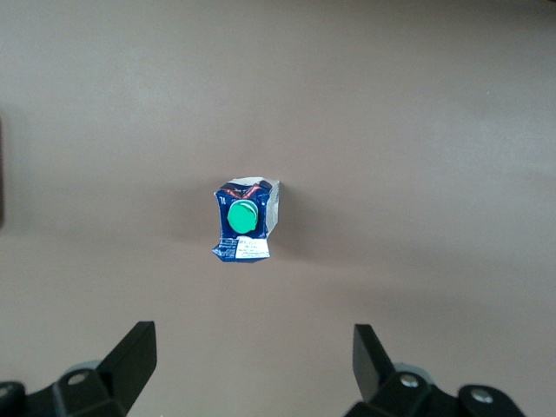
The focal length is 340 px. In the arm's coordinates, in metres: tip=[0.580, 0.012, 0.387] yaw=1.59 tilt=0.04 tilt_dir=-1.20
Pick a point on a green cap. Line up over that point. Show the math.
Green cap: pixel (241, 215)
Where the gripper would land: (280, 215)
Error right in the picture ≈ -0.034 m
Error up in the picture ≈ 0.031 m
Picture right, in the arm's axes = (cos(yaw), sin(yaw)) = (cos(1.59), sin(1.59)) = (-0.019, 1.000)
Picture up, in the arm's axes = (-sin(yaw), cos(yaw)) = (-1.000, -0.019)
Move = error right × picture right + error up × picture up = -0.034 × (-0.019, 1.000) + 0.031 × (-1.000, -0.019) = (-0.030, -0.035) m
New position = tip + move = (0.580, 0.012) + (-0.030, -0.035) = (0.550, -0.023) m
Length of the move = √((-0.030)² + (-0.035)²) = 0.046 m
Lined up to begin with (within 0.02 m)? 0.046 ≥ 0.02, so no
